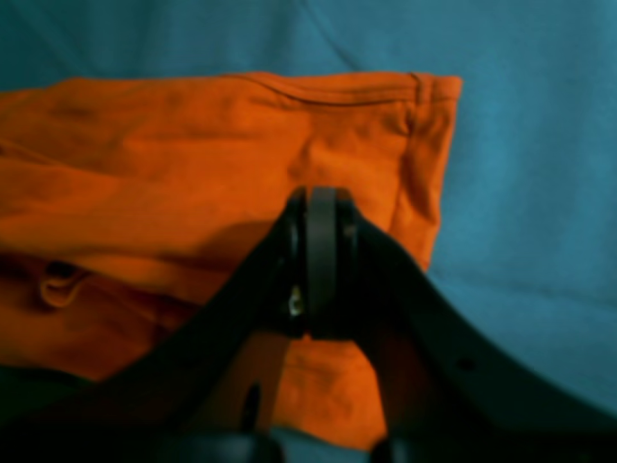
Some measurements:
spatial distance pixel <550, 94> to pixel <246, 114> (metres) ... 0.17
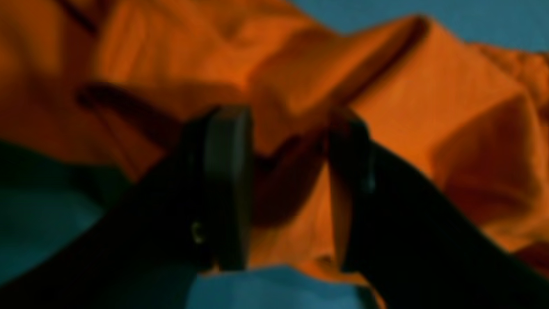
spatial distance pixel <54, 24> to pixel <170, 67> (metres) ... 0.06
